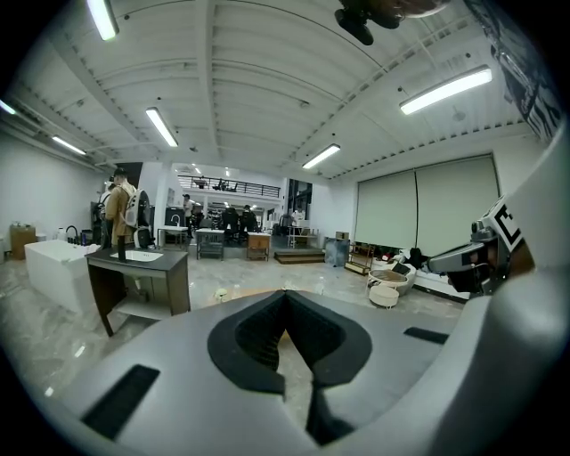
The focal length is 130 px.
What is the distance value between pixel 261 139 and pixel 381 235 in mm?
3779

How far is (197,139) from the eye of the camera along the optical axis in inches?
97.77

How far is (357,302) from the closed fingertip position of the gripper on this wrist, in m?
2.294

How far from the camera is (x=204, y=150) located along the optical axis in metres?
3.055

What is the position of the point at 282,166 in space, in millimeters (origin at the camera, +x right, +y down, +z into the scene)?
(-30, -1884, 4005)

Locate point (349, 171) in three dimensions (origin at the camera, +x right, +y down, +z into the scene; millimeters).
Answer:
(2075, -1727, 3825)

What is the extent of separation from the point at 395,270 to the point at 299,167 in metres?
3.771

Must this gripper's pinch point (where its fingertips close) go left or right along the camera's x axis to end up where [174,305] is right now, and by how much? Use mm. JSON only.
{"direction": "left", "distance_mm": 796}

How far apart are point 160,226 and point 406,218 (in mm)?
6192

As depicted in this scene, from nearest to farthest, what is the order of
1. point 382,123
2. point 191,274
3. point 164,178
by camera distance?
point 382,123, point 191,274, point 164,178

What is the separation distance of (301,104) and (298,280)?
307.7 cm

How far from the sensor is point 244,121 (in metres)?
2.029

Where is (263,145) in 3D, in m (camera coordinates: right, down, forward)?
(-0.485, -1.904, 2.881)

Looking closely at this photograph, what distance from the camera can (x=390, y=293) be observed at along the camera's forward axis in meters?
1.576

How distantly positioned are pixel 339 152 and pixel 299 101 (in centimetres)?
175.1

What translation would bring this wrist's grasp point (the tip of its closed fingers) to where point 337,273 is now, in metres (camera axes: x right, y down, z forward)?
(1.285, 1.109, 2.923)

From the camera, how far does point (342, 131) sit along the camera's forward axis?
2082mm

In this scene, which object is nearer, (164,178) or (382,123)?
(382,123)

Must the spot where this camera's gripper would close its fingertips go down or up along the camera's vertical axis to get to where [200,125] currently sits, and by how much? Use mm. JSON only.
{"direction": "up", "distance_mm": 2024}

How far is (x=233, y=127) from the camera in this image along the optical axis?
220.6 cm

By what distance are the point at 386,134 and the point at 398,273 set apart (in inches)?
100.63

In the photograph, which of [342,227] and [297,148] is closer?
[297,148]

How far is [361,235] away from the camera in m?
3.671

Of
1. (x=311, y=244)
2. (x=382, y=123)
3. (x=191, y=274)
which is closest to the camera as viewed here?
(x=382, y=123)

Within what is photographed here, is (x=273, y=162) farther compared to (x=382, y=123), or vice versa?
(x=273, y=162)

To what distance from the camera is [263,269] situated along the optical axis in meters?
3.065

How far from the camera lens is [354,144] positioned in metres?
2.439
